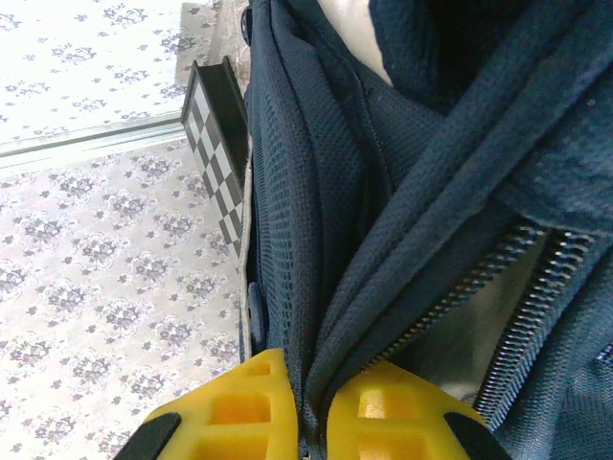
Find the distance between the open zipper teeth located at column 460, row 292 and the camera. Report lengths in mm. It's 66 millimetres away.
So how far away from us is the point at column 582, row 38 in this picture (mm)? It's 48 millimetres away.
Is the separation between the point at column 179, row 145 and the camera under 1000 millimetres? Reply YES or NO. YES
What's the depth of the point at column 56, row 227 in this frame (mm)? The camera is 590 millimetres from the point at column 56, row 227.
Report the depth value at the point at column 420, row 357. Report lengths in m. That's 0.098 metres.
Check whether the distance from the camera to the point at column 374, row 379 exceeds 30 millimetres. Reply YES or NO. YES
